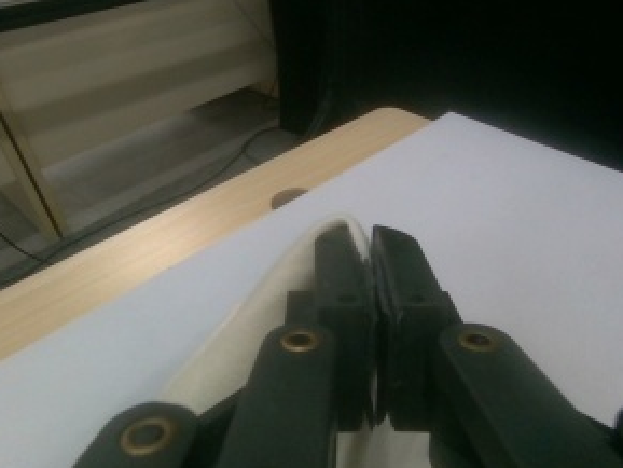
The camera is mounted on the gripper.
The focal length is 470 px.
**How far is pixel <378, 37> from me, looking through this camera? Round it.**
It's about 1.3 metres away.

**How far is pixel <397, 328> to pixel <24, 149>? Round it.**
I get 1.5 metres.

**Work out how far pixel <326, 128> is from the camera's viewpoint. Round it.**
About 1.6 metres from the camera.

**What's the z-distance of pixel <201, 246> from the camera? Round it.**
0.4 metres from the camera.

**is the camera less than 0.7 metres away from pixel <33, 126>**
nope

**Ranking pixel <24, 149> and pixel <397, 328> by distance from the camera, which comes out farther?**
Farther: pixel <24, 149>

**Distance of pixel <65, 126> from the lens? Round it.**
Roughly 1.3 metres from the viewpoint.

